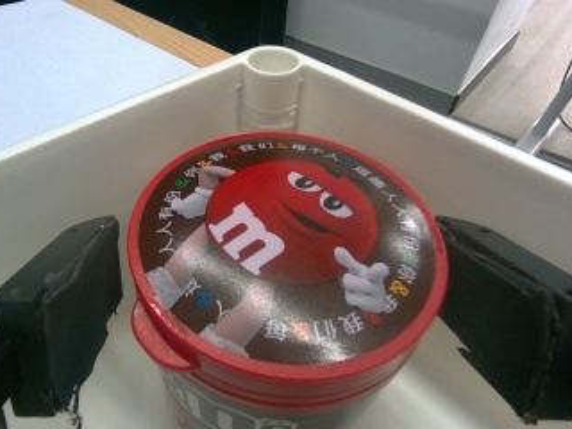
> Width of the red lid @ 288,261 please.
About 57 mm
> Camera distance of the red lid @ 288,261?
About 71 mm
